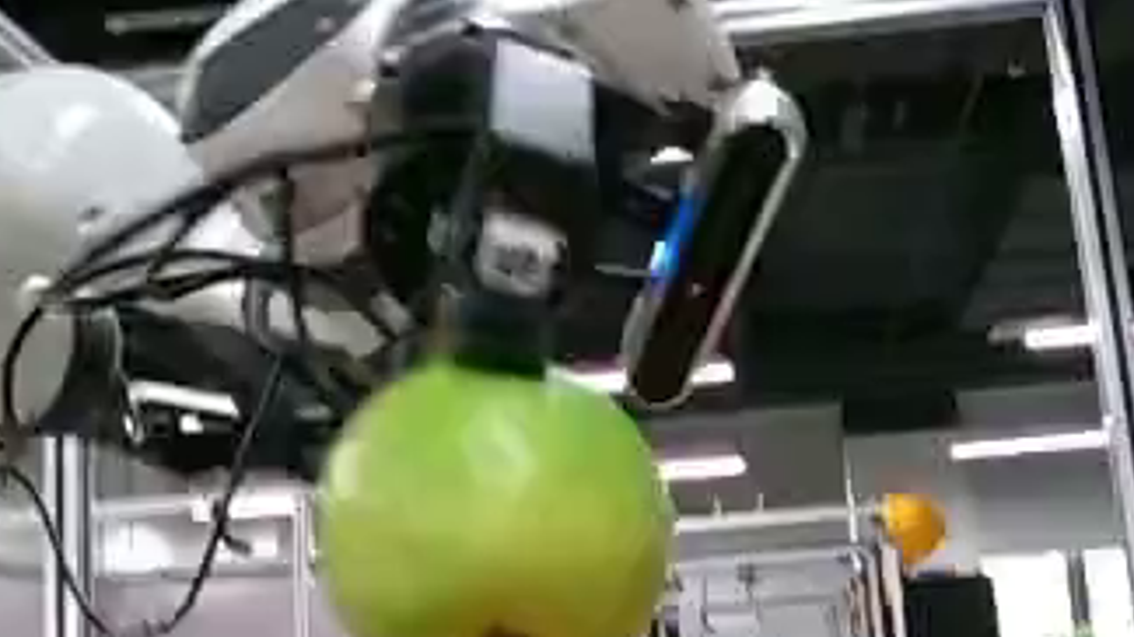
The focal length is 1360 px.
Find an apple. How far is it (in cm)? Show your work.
Position in the image: (498, 537)
Endpoints: (319, 518), (665, 569)
Span in the image = sqrt((665 - 319)^2 + (569 - 518)^2) = 350 px
Real span ≈ 9.0 cm
Depth = focal length * real span / span in the image = 1360 * 9.0 / 350 = 35.0 cm
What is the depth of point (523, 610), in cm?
33.4
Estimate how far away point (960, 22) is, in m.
1.52
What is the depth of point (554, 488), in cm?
33.4
